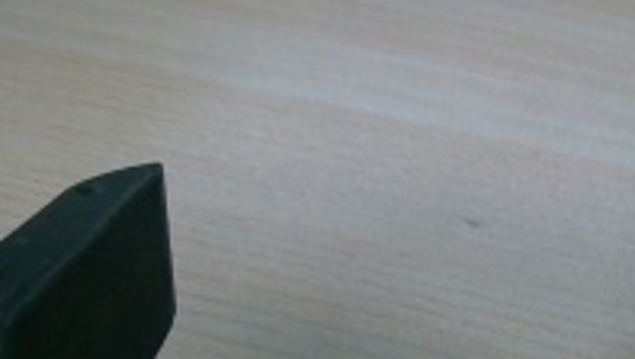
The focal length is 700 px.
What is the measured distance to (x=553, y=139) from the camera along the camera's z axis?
0.113 meters

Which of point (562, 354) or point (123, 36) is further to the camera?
point (123, 36)

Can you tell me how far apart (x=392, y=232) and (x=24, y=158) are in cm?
6.4

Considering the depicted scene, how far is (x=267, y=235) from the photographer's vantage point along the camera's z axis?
111mm

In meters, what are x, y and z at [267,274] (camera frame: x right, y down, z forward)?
(-0.007, 0.014, 0.108)

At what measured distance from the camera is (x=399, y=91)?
0.396 feet

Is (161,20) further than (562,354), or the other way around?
(161,20)

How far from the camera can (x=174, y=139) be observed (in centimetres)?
12.2

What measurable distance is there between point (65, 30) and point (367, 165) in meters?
0.065

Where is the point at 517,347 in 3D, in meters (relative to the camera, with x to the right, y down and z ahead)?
(0.029, 0.024, 0.097)

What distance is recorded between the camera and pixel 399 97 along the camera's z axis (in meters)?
0.120

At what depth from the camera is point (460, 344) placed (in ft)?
0.325

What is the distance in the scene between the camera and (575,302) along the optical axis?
0.326 feet

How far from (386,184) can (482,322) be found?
2.7cm

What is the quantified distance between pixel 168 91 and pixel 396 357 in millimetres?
62

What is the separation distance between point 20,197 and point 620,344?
0.097 meters

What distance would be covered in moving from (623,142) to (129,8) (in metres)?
0.095

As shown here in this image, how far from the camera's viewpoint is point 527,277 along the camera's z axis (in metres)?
0.102

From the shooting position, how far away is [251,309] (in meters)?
0.106

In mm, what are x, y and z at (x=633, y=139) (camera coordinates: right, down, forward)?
(53, -7, 110)
